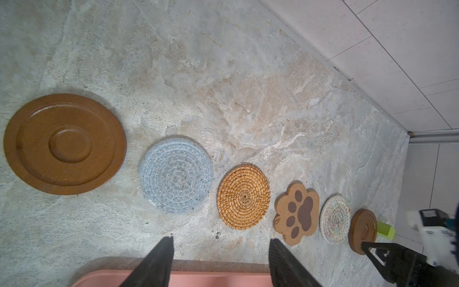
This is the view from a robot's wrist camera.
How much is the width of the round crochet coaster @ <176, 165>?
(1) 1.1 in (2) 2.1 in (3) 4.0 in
(3)

